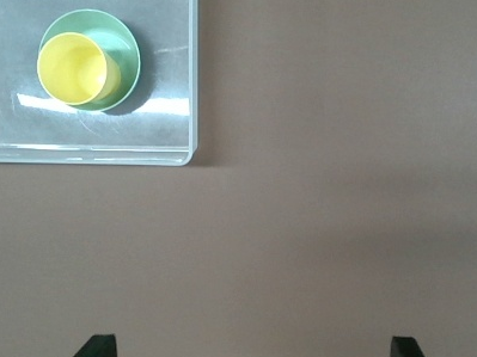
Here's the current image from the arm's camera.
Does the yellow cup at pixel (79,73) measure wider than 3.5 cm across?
Yes.

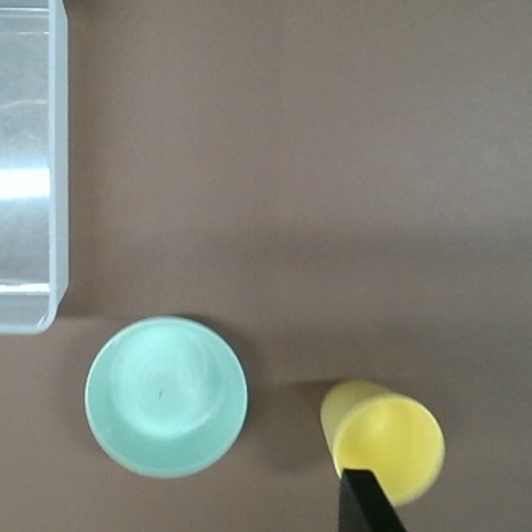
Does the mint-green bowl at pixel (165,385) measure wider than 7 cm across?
Yes.

